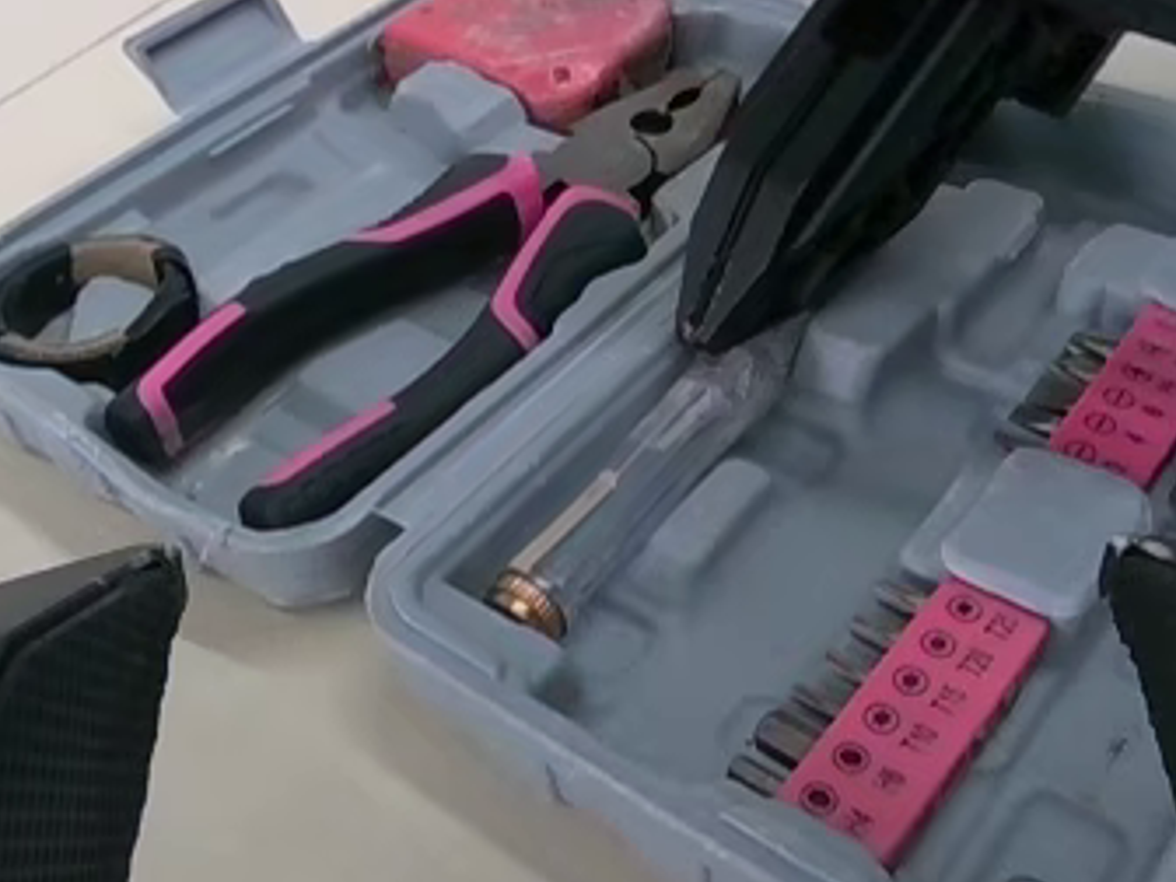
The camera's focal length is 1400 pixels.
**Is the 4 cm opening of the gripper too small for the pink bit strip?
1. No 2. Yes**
1. No

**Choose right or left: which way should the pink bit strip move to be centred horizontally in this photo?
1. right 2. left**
2. left

